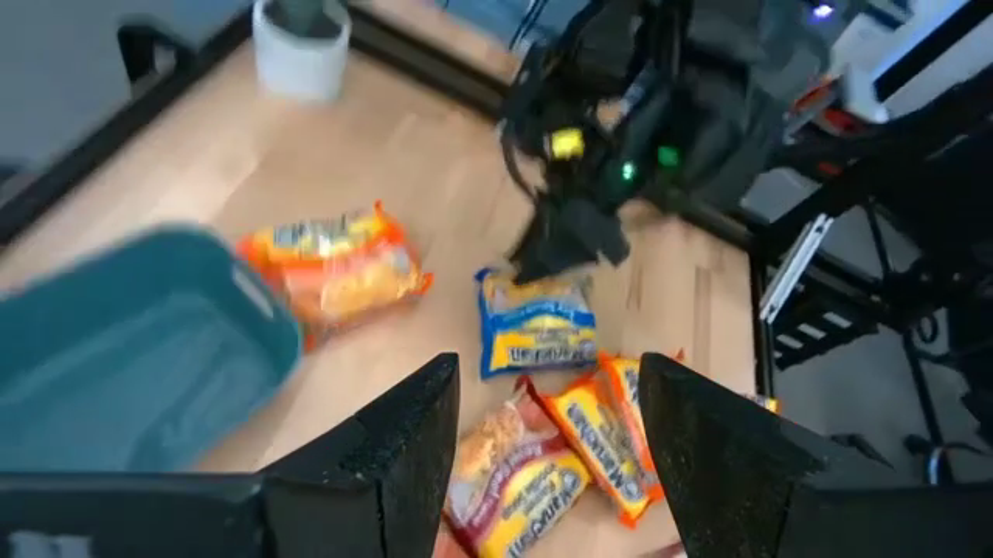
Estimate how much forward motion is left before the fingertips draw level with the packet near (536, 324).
13.7 inches
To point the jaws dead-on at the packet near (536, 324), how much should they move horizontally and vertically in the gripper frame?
right: 0.9 inches and down: 5.8 inches
